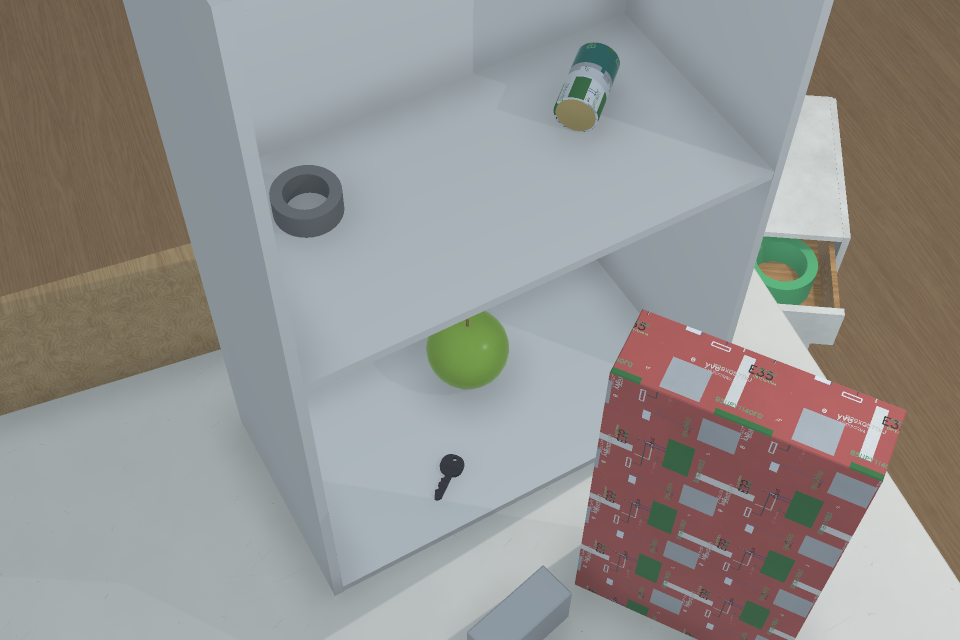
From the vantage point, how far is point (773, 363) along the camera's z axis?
785mm

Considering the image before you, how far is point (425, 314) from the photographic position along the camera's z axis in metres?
0.814

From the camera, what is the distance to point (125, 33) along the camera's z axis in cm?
277.4

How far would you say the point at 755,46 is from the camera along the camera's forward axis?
0.849 metres

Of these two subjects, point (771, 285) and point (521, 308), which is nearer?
point (521, 308)

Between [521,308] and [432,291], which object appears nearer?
[432,291]

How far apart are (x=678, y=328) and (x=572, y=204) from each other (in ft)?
0.417

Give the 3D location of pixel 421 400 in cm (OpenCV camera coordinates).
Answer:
(-5.3, 7.2, 113.2)

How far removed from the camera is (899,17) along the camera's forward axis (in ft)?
9.267

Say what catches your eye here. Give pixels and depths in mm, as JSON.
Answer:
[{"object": "box", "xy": [726, 484], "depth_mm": 817}, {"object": "key", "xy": [448, 473], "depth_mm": 1085}]

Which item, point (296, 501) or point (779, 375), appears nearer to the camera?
point (779, 375)

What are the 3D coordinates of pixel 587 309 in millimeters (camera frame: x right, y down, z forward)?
(102, -10, 1193)

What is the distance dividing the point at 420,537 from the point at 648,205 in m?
0.360

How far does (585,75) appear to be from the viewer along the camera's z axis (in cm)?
89.8

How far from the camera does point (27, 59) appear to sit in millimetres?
2723

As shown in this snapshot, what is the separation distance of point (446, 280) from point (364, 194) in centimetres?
9.5

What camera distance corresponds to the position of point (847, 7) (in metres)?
2.843

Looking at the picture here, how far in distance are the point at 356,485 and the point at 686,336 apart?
0.394m
